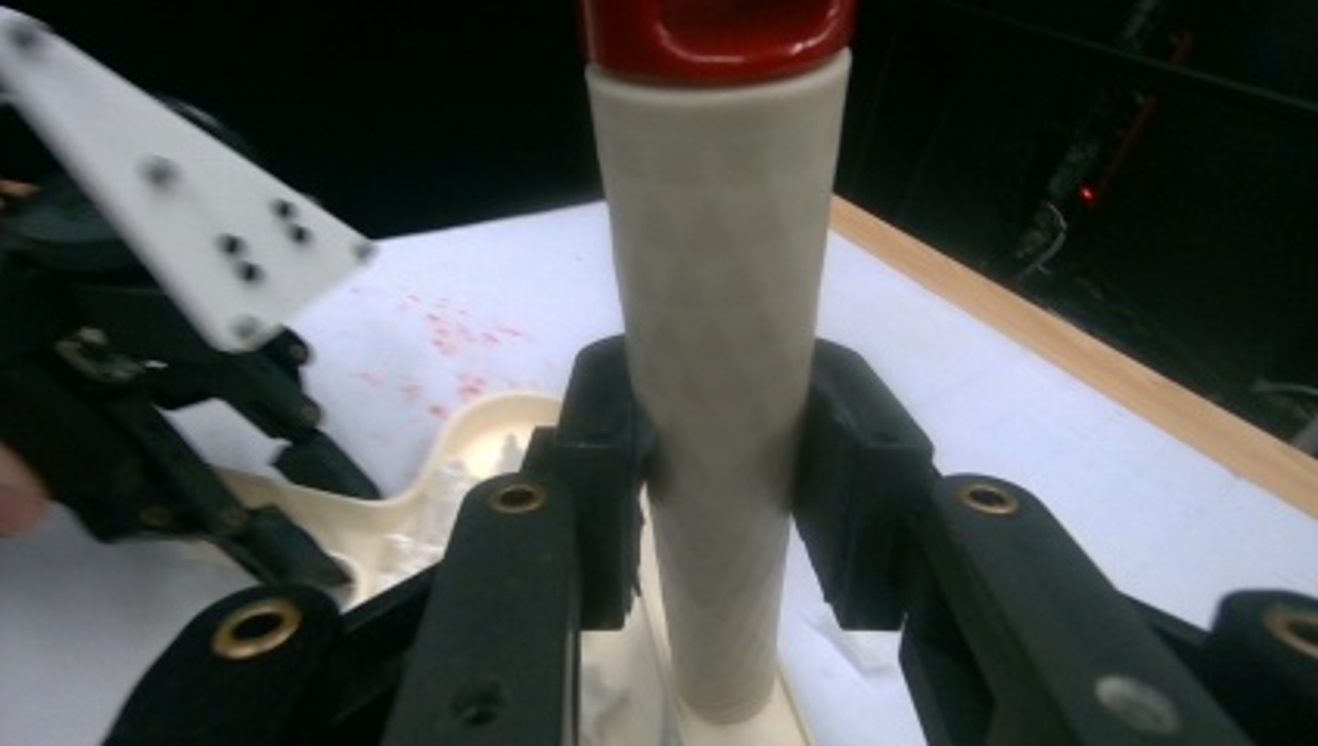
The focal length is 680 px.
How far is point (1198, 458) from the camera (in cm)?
35.7
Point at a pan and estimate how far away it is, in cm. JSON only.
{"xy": [480, 446], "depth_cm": 29.1}
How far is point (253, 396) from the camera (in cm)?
22.1
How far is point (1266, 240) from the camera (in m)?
1.352
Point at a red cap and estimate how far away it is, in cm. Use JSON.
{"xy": [716, 32], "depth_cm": 5.7}
